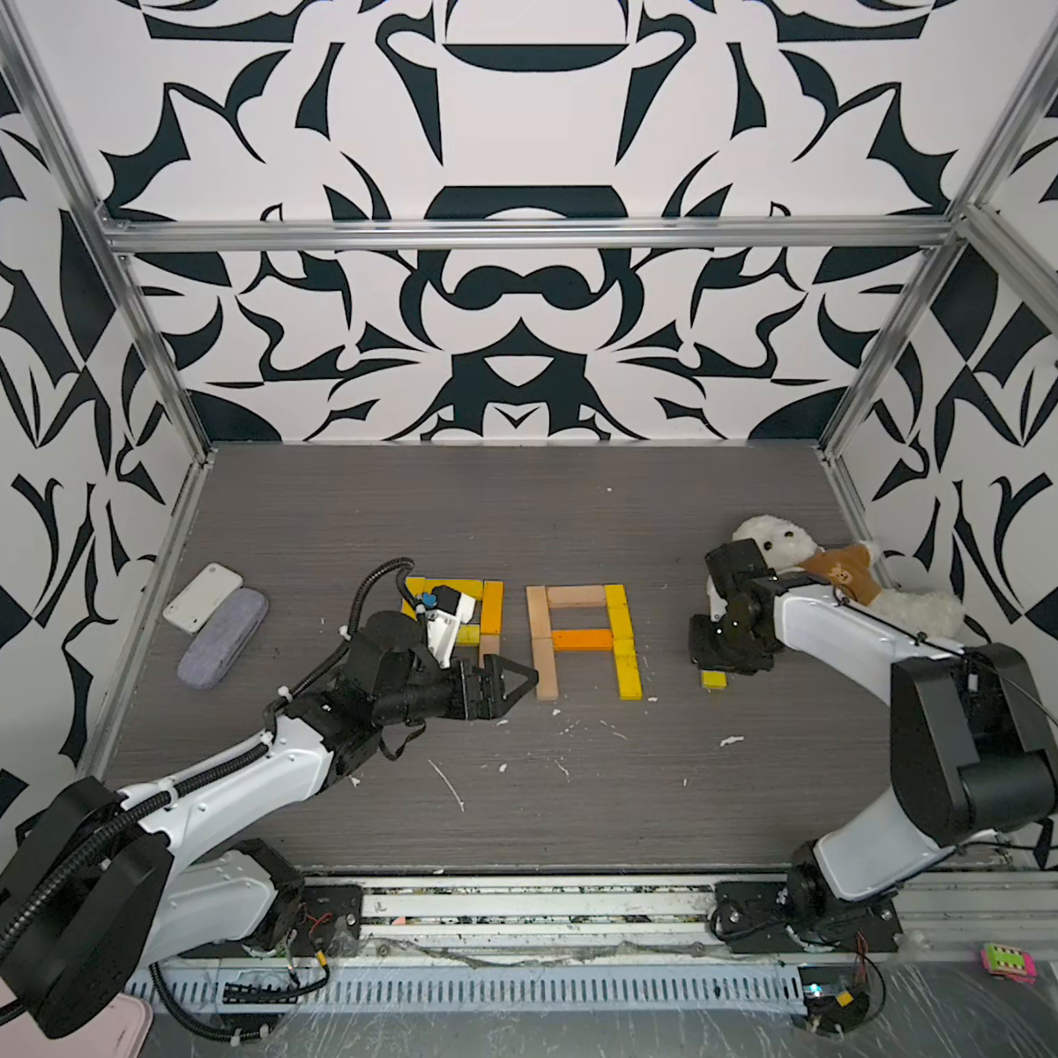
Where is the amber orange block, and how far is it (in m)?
(493, 595), 1.024 m
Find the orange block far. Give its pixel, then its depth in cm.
(600, 640), 97.1 cm
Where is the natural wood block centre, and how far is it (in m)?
(539, 594), 1.016 m
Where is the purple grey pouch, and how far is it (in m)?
(227, 637), 0.946 m
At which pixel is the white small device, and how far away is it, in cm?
(206, 593), 100.2 cm
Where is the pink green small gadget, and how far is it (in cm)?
(1009, 961), 70.8 cm
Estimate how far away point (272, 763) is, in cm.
54.9
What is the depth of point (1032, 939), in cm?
75.5
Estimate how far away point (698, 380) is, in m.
1.180
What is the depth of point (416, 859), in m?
0.801
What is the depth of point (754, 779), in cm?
86.2
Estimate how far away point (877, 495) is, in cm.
115.6
